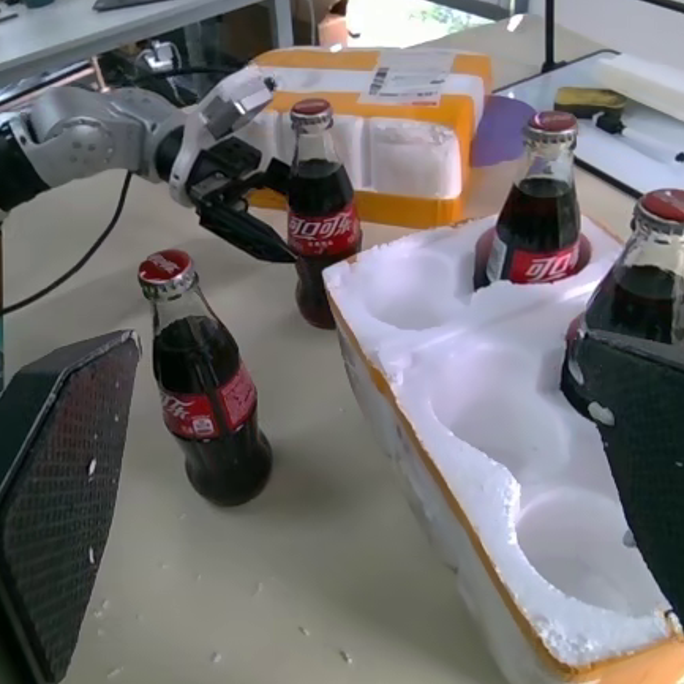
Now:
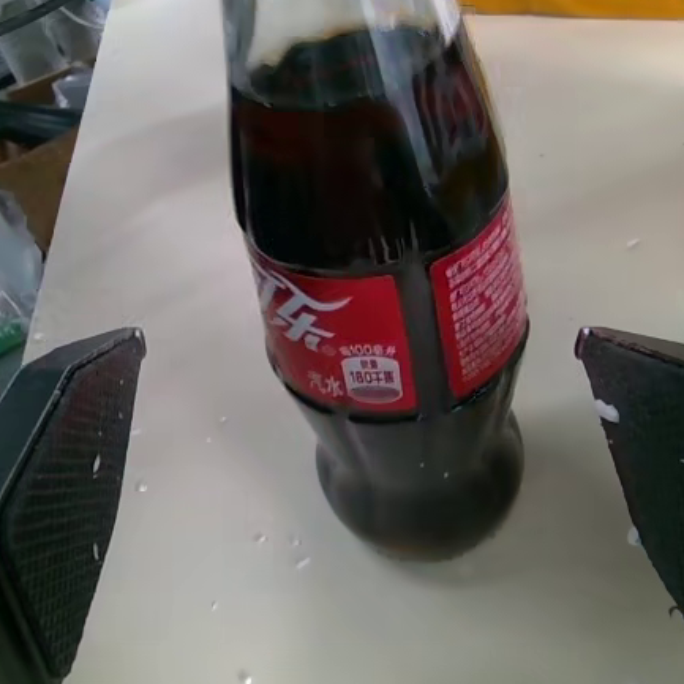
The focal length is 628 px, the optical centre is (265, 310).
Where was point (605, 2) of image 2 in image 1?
hidden
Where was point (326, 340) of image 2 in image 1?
[187, 415]
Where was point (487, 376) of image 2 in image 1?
[241, 421]
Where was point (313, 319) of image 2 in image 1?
[182, 408]
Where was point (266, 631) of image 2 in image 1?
[169, 546]
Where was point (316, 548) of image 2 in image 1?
[188, 509]
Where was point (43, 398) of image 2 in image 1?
on the gripper
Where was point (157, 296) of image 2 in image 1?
hidden
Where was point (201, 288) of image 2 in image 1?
hidden
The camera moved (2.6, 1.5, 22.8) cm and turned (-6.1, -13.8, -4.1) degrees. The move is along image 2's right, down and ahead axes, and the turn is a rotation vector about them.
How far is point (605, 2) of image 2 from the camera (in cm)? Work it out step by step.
In image 1: hidden, so can't triangulate
Depth by eye ≈ 33.4 cm
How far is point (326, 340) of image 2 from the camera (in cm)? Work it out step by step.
In image 1: (187, 415)
Lens distortion: small
Corrected for the turn = (187, 415) rotated by (6.1, 13.8, 4.1) degrees = (334, 346)
Shift in x = 334 - 326 = 8 px, too small to triangulate
Depth by eye ≈ 11.6 cm
